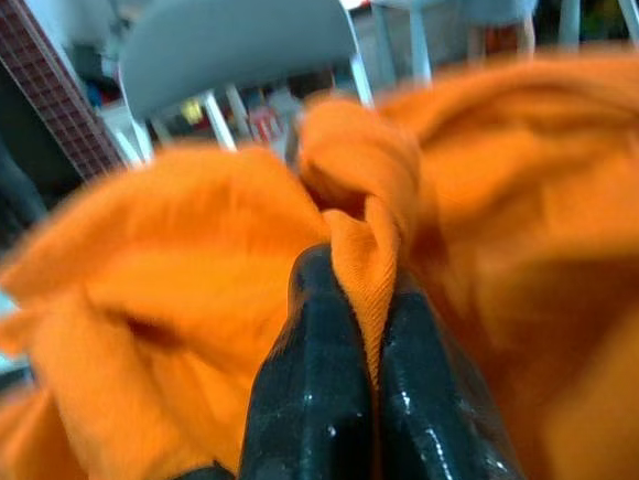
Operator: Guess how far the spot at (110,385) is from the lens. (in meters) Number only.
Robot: 0.096
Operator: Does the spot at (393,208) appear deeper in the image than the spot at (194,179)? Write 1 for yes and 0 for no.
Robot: 0
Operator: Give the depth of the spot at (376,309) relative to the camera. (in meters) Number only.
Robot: 0.068
